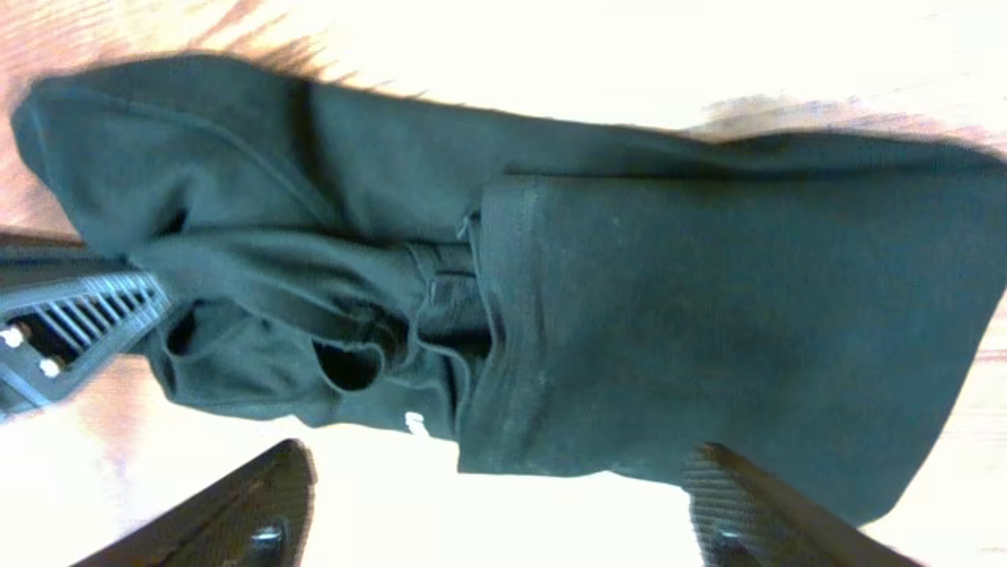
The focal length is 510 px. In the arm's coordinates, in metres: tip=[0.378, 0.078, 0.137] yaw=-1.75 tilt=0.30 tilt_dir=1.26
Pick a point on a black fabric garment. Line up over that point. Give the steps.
Black fabric garment: at (614, 293)
Where the gripper would land: (591, 258)
Error right in the image ≈ 0.011 m
Error up in the image ≈ -0.014 m
Image right, in the arm's axes = (cos(yaw), sin(yaw)) = (cos(-1.75), sin(-1.75)) = (-0.178, -0.984)
Image up, in the arm's axes = (-sin(yaw), cos(yaw)) = (0.984, -0.178)
Move = error right * image right + error up * image up = 0.011 * (-0.178, -0.984) + (-0.014) * (0.984, -0.178) = (-0.016, -0.008) m
New position = tip + move = (0.378, 0.078) + (-0.016, -0.008) = (0.362, 0.070) m
Length of the move = sqrt((-0.016)^2 + (-0.008)^2) = 0.018 m
Already lined up (within 0.02 m)? 0.018 < 0.02, so yes
